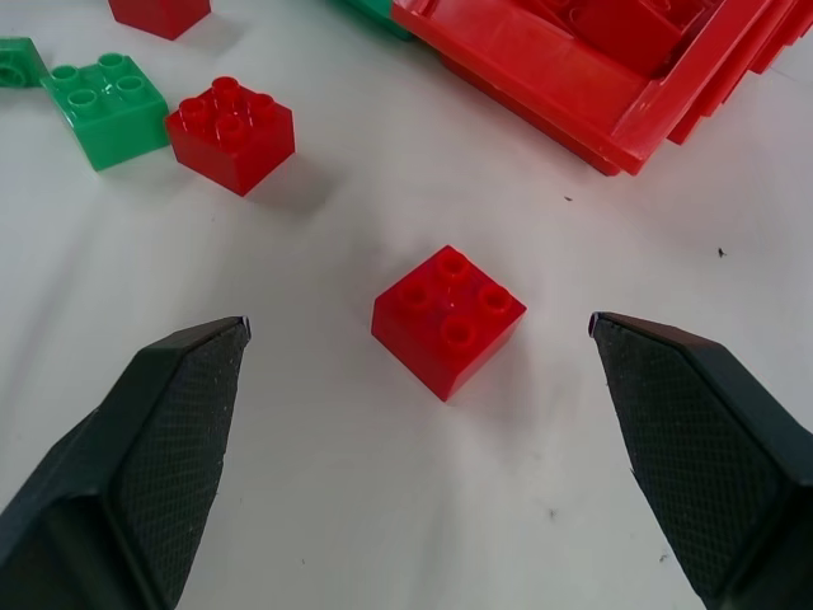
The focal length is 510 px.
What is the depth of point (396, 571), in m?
0.130
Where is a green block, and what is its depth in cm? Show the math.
Pixel: (111, 104)
Opposite edges: (73, 129), (150, 82)
Apparent size = √((150 − 73)² + (129 − 82)²) = 90 px
Actual size ≈ 3.4 cm
Depth = focal length × actual size ÷ apparent size = 510 × 3.4 ÷ 90 = 19.3 cm
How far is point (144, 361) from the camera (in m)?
0.073
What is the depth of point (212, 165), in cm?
19.4
